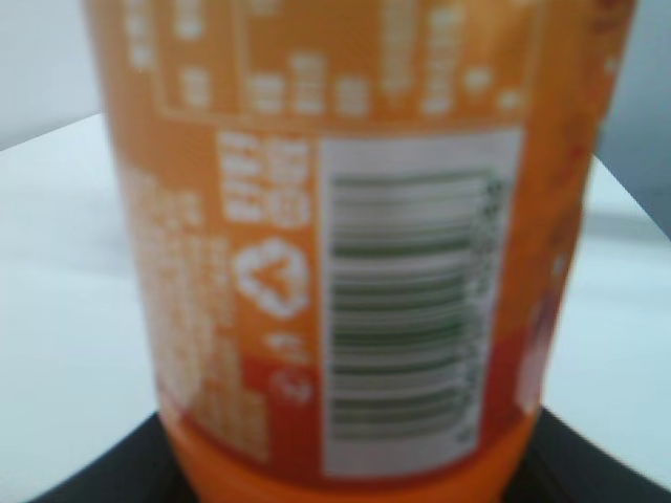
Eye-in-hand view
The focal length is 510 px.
**I'm checking: pixel (653,331) further than 60 centimeters from the camera? Return a boolean.**
false

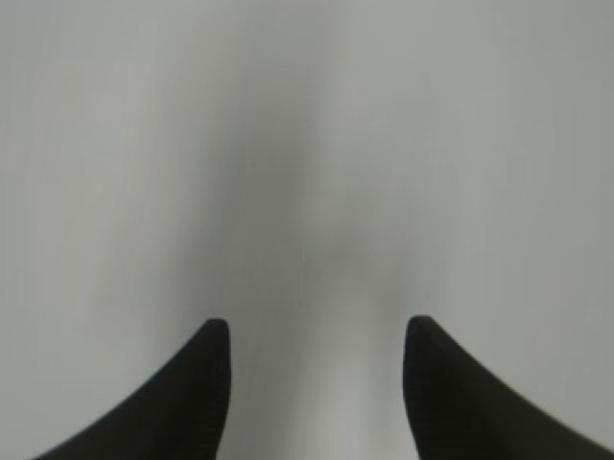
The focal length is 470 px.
**I'm checking: pixel (552,182) further than 40 centimeters from the camera? Return a boolean.**
false

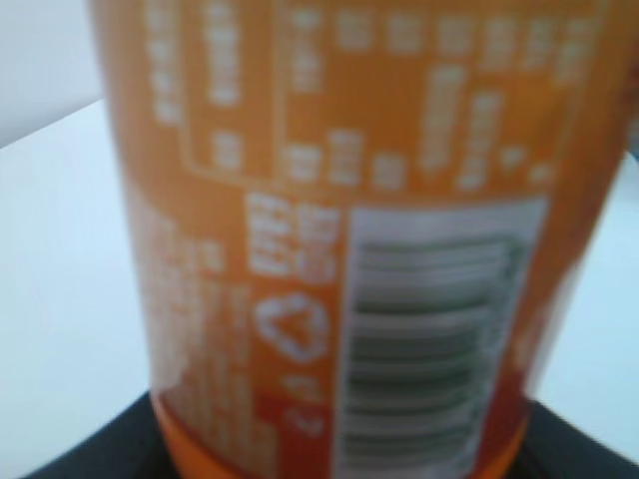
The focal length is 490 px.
**I'm checking: pixel (60,338) further than 11 centimeters from the camera? Return a boolean.**
true

